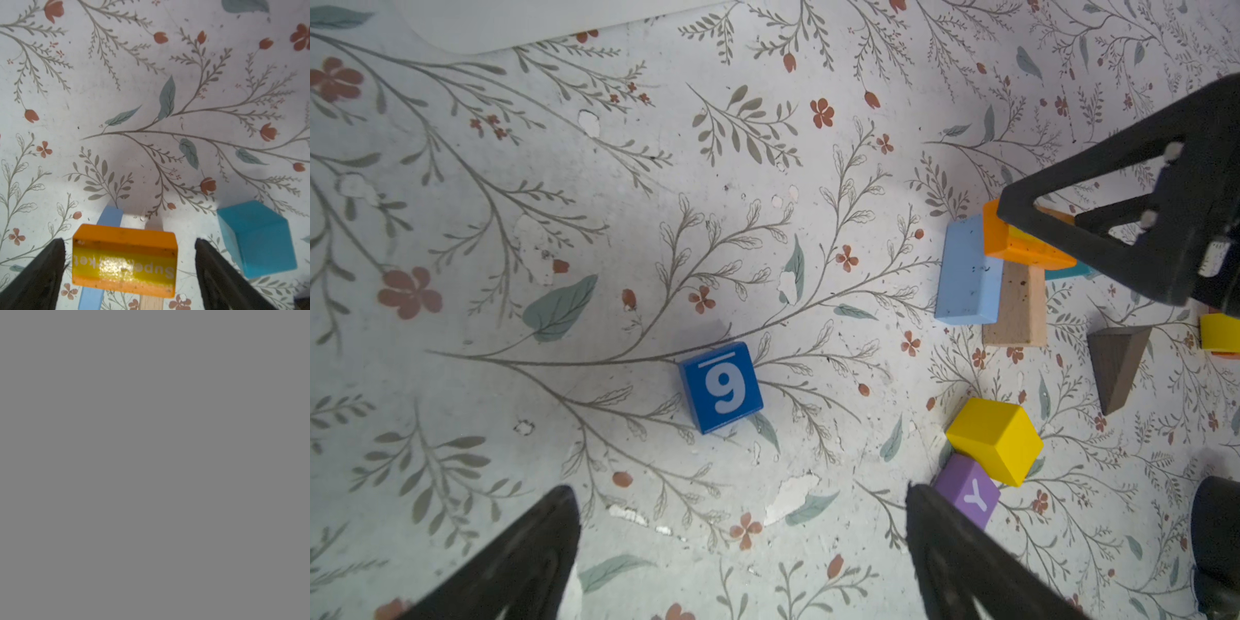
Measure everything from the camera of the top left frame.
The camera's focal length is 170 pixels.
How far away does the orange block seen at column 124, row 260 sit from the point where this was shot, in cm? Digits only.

9.3

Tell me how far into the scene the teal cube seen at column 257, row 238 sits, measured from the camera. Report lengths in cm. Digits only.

9.9

